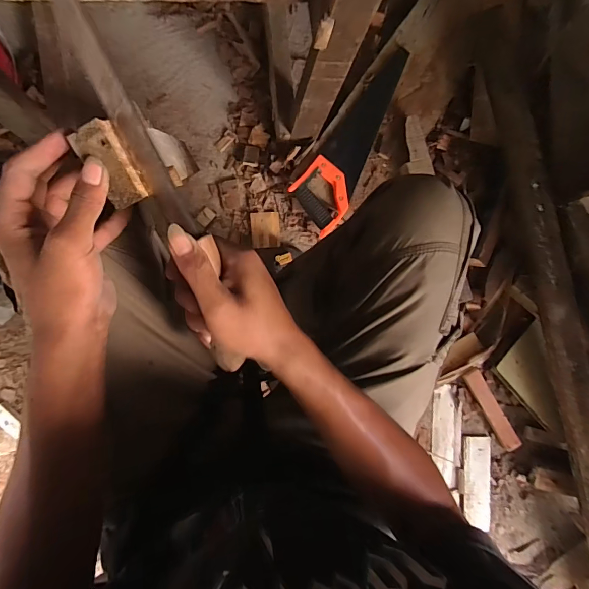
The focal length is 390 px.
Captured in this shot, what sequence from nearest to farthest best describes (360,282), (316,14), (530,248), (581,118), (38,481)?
(38,481) < (360,282) < (316,14) < (530,248) < (581,118)

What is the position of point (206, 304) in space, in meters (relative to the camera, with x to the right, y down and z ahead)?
(-0.065, 0.008, 0.283)

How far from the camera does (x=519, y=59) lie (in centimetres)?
93.1

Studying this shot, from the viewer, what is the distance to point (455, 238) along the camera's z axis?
0.399 meters

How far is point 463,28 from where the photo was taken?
2.768 feet

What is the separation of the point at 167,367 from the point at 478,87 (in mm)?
859

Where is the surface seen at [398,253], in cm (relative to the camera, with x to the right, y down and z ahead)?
(10.7, -4.2, 39.7)

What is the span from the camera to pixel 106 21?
0.778m

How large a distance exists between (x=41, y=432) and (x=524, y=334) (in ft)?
2.993

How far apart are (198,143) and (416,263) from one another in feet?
1.980

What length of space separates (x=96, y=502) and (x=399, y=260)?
36.0cm

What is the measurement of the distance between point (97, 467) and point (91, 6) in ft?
2.935

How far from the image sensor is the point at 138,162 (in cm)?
29.1

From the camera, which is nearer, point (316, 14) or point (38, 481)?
point (38, 481)

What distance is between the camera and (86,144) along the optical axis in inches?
10.63

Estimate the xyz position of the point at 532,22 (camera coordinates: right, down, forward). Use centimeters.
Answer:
(54.9, -62.5, 88.8)

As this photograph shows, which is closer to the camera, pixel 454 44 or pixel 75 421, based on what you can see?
pixel 75 421

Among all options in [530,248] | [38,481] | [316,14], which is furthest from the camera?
[530,248]

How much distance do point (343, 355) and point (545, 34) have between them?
94.8 cm

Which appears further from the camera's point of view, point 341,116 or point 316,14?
point 341,116

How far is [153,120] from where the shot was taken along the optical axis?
0.791 meters

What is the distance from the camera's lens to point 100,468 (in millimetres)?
342

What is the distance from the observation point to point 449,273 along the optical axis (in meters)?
0.404
